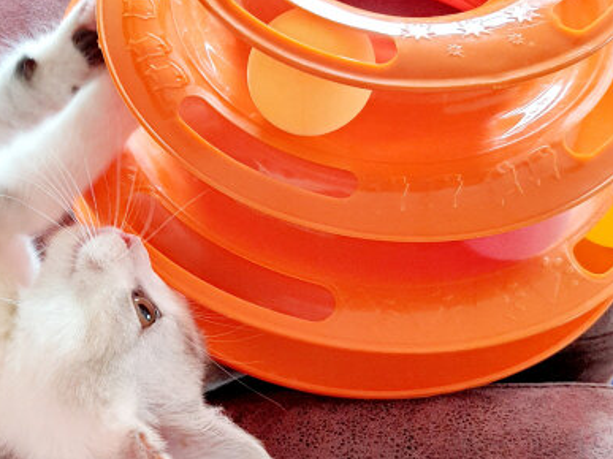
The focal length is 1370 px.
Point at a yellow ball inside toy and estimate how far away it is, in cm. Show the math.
Location: (303, 87)
Opposite edges: (281, 128), (339, 26)
Apparent span = sqrt((339 - 281)**2 + (128 - 26)**2) = 117 px
True span ~ 3.7 cm
Depth = focal length * true span / apparent span = 1370 * 3.7 / 117 = 43.3 cm
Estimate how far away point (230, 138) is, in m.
0.436
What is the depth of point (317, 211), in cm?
41.1
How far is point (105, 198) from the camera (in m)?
0.487
